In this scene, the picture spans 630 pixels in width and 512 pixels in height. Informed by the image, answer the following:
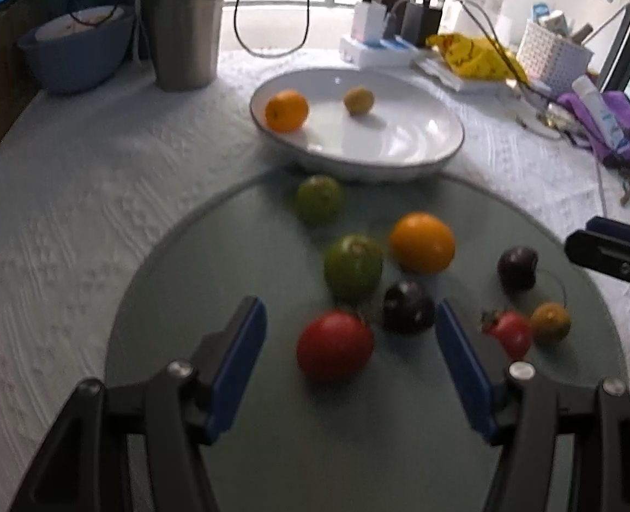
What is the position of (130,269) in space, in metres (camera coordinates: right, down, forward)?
(-0.107, 0.010, 0.172)

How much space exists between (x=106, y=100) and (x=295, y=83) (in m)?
0.211

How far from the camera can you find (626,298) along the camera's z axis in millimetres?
182

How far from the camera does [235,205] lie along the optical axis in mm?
209

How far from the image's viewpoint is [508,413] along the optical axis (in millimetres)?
64

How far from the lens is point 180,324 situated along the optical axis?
0.511 ft

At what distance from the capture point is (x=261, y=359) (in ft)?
0.494

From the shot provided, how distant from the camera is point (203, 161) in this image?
23.5 centimetres

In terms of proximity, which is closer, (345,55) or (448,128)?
(448,128)

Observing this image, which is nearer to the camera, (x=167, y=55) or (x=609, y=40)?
(x=167, y=55)

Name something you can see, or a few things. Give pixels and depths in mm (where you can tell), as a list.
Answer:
- small red fruit (510, 333): 139 mm
- small yellow fruit (359, 100): 265 mm
- steel tumbler (185, 13): 234 mm
- white plate (405, 152): 252 mm
- red tomato (334, 352): 132 mm
- round glass mat (252, 442)

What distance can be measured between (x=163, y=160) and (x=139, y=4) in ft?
0.578

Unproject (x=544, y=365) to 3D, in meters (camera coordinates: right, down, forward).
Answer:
(0.129, 0.067, 0.152)

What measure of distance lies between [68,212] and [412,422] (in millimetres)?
248

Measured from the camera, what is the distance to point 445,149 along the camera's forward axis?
23.5 cm

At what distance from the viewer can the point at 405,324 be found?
150 mm

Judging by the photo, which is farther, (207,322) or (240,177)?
(240,177)

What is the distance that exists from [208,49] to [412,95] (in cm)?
21.5
